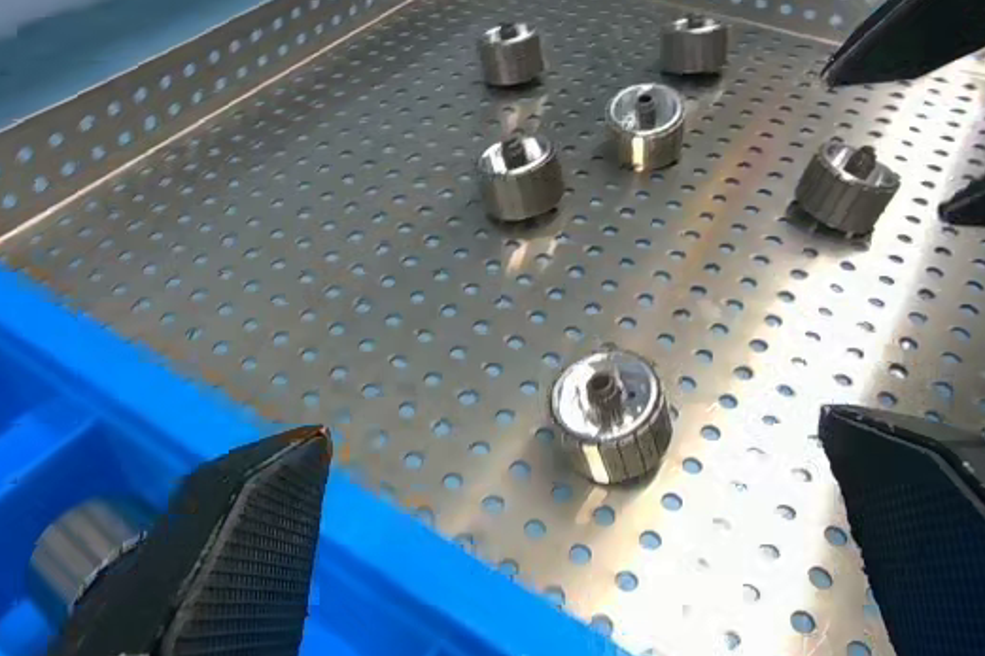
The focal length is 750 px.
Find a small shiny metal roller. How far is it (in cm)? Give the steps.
Location: (645, 114)
Edges: (645, 84), (645, 169)
Span in pixels = 169 − 84 = 85 px
True span ≈ 4.2 cm
Distance = focal length × true span / span in pixels = 750 × 4.2 / 85 = 37.1 cm
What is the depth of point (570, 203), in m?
0.342
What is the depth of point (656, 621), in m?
0.207
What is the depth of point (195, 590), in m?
0.065
